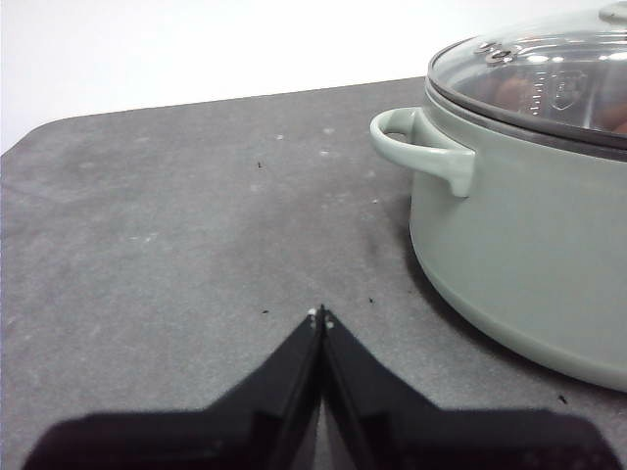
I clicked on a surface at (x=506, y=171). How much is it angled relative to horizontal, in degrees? 90 degrees
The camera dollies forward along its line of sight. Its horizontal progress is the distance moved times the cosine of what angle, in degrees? 34 degrees
